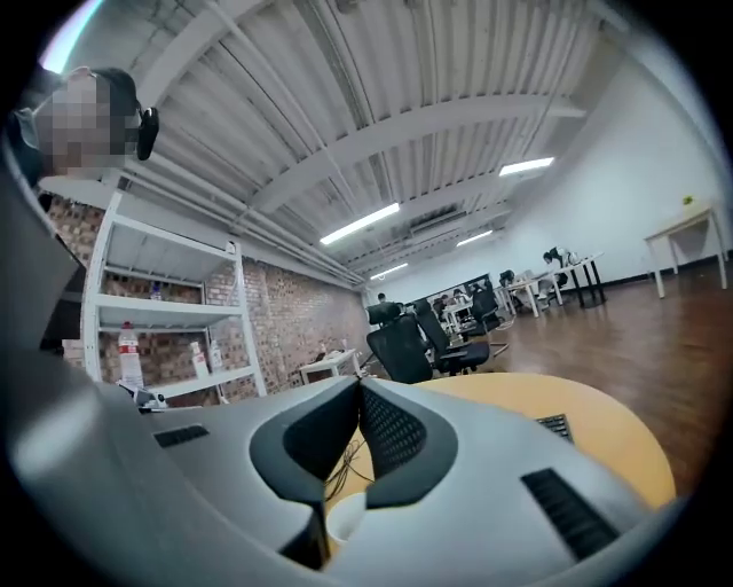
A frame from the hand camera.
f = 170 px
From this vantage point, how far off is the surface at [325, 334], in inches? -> About 122.4 in.
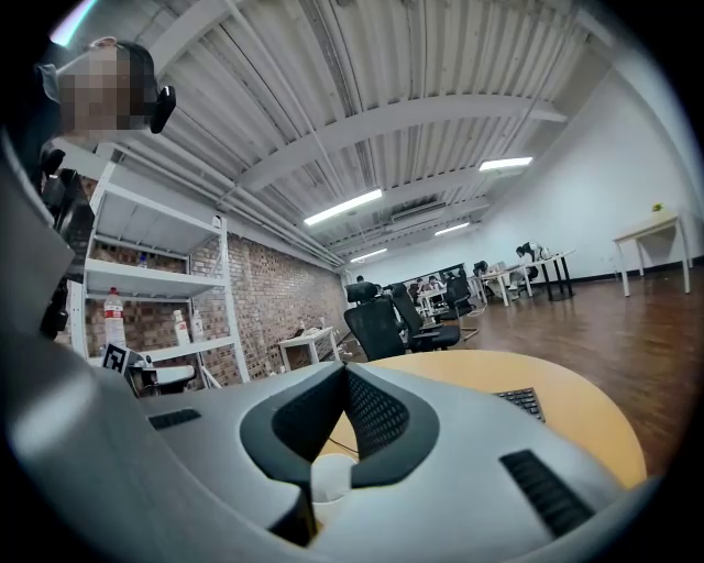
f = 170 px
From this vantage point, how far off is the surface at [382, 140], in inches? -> About 70.2 in.
